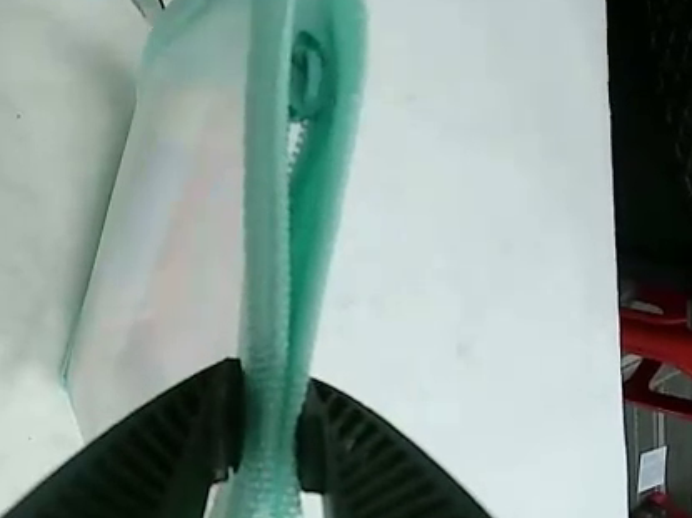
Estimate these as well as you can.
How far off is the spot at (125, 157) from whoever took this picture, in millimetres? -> Around 263 mm.
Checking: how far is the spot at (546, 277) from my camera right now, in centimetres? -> About 39.9 cm from the camera.
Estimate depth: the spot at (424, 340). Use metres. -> The spot at (424, 340) sits about 0.369 m away.
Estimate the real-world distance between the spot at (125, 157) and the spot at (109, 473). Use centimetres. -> Straight line: 18.0 cm.
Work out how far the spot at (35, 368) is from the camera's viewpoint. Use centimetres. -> That's 27.7 cm.
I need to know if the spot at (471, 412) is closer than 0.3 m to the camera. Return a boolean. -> false
